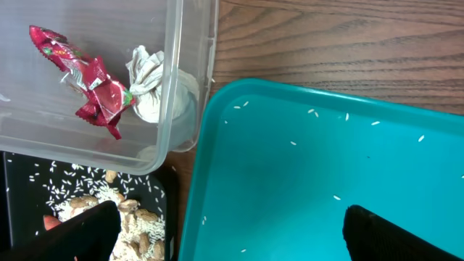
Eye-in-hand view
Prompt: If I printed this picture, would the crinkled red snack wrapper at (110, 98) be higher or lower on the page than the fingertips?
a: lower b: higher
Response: b: higher

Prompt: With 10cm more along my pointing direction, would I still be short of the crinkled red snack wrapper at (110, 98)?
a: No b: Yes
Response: b: Yes

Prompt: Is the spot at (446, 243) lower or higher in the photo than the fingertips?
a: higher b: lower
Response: b: lower

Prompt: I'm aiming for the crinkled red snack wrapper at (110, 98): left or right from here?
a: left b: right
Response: a: left

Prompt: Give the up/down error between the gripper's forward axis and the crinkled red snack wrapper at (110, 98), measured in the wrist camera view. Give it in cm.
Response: up 0.7cm

